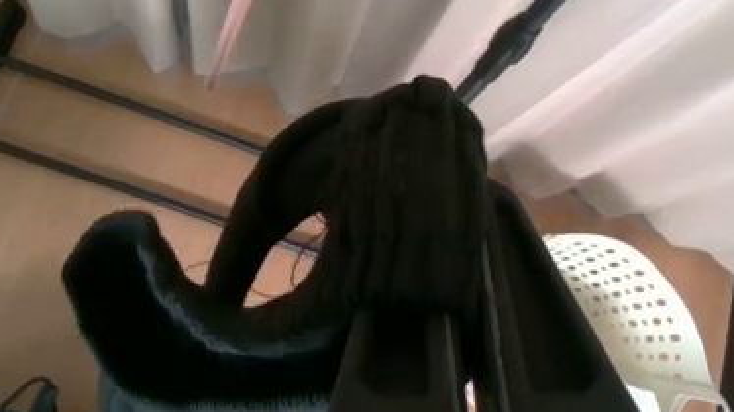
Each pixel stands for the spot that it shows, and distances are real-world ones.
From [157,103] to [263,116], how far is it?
20.8 centimetres

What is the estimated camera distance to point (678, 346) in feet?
3.570

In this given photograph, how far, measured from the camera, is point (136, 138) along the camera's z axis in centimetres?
126.0

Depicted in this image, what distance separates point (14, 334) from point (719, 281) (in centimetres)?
148.2

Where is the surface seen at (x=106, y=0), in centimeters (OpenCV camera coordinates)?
(-47.7, -37.8, 120.3)

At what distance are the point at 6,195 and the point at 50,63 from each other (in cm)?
26.7

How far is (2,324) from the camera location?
1.134 m

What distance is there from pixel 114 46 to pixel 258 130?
323mm

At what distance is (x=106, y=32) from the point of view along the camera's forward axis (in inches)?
51.08

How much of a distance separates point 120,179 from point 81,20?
318mm

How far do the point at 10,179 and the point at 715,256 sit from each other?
4.876ft

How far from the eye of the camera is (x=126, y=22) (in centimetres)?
123.6

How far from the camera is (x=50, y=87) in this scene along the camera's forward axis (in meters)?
1.246

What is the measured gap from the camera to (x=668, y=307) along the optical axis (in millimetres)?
1118

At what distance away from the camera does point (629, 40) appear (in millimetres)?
849

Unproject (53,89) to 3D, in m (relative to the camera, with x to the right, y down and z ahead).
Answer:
(-0.595, -0.222, 1.246)

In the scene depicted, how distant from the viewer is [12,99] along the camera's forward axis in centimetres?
122.5

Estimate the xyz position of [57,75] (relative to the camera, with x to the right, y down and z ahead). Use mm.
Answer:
(-586, -248, 1244)
